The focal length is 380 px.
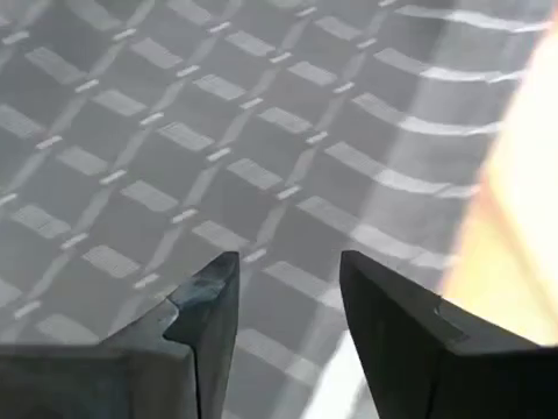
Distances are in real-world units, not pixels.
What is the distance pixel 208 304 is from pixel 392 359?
0.039 meters

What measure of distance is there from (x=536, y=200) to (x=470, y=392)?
168mm

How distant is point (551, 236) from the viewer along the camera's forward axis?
0.606 ft

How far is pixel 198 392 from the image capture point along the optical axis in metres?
0.058

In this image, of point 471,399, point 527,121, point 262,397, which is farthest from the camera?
point 527,121

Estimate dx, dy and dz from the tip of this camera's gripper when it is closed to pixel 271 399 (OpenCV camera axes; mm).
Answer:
(-7, 62, 50)

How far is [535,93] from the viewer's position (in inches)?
8.11

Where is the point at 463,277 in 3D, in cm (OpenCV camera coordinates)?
(8.3, 3.1, 17.4)

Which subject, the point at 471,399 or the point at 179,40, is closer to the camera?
the point at 471,399

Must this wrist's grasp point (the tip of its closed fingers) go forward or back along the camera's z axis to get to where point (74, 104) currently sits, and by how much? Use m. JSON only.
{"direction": "forward", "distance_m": 0.072}

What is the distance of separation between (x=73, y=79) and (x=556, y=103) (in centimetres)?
25.1

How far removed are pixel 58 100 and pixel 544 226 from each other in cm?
24.4

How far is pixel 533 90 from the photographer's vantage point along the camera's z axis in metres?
0.206

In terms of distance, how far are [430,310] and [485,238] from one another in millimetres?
128

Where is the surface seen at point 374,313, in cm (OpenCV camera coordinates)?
(2.1, 2.3, 8.4)

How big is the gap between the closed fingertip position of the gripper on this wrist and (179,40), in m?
0.150

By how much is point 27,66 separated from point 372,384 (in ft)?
0.681

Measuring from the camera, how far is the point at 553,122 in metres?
0.202

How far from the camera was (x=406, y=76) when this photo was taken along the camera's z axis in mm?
211

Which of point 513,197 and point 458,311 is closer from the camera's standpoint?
point 458,311

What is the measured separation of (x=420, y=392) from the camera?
2.69 inches

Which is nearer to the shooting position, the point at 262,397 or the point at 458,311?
the point at 458,311

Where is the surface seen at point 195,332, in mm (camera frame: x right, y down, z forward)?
(-14, 20, 61)

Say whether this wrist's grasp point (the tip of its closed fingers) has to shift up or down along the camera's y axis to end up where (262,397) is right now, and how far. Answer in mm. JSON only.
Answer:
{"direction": "down", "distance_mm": 61}

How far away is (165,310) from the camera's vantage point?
2.68 inches

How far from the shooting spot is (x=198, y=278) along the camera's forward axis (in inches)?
3.26

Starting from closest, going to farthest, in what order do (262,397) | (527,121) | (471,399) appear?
(471,399) → (262,397) → (527,121)
